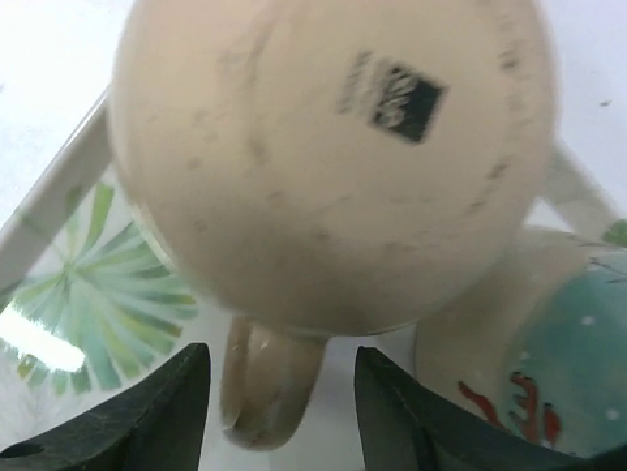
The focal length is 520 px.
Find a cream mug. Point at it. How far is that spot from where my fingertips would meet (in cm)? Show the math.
Where the fingertips would meet: at (281, 357), depth ≈ 14.9 cm
Cream mug: at (330, 145), depth ≈ 8.1 cm
Forward = object depth - fingertip depth = 8.1 - 14.9 = -6.8 cm
Right of the fingertips ≈ 0.9 cm
Down from the fingertips ≈ -4.2 cm
Distance = √(forward² + right² + down²) = √((-6.8)² + 0.9² + (-4.2)²) = 8.0 cm
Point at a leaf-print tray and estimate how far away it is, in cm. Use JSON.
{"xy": [69, 311], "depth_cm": 17.1}
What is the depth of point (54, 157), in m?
0.162
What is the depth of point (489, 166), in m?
0.087
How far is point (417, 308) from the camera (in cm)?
10.0
